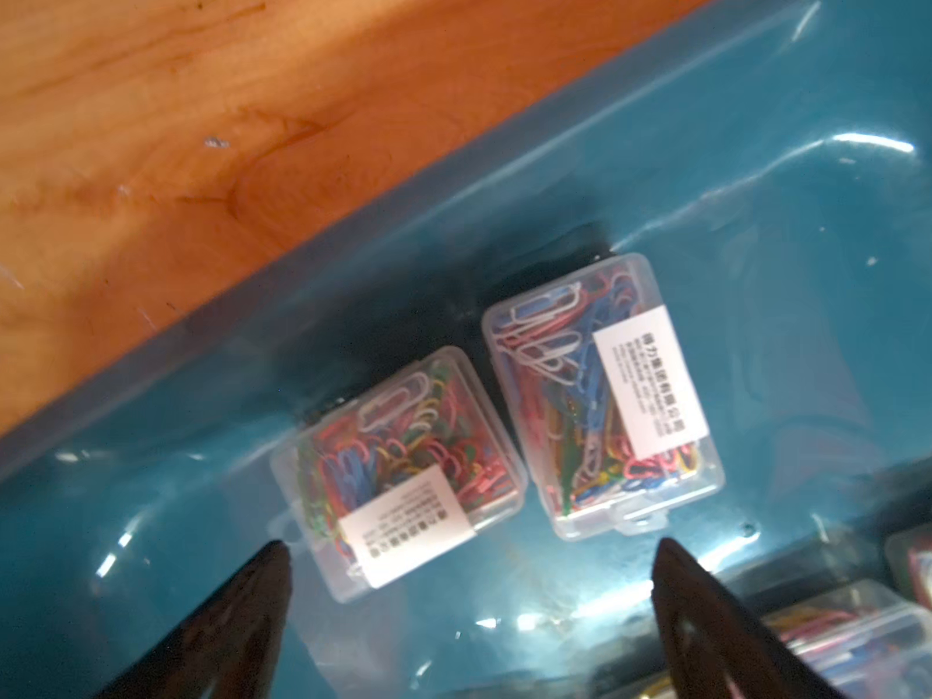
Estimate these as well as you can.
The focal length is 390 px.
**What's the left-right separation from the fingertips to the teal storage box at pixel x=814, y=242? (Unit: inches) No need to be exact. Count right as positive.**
+4

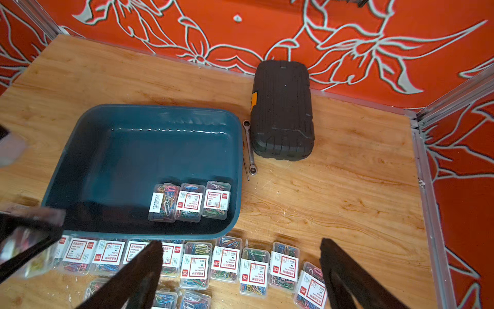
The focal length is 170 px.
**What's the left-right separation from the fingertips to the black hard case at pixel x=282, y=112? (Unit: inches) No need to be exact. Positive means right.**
+4

